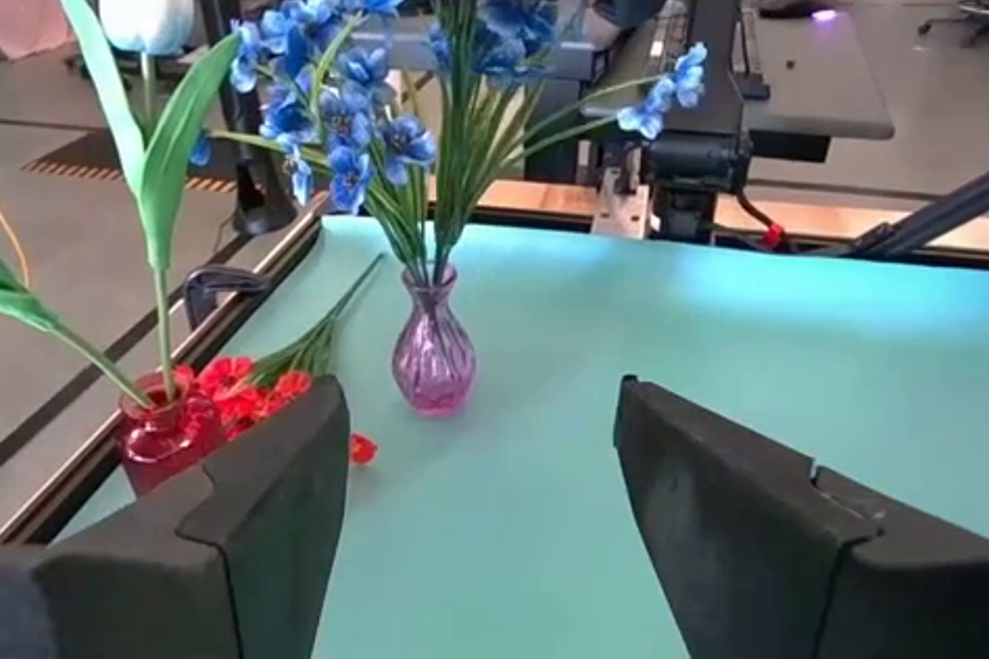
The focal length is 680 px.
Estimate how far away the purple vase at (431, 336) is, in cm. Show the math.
True span ≈ 4.8 cm
Opposite edges: (399, 336), (468, 336)
Span in the image = 468 − 399 = 69 px
Depth = focal length × true span / span in the image = 680 × 4.8 / 69 = 47.3 cm
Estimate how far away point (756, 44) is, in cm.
100.8
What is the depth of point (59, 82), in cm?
429.7
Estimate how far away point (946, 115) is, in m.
3.036
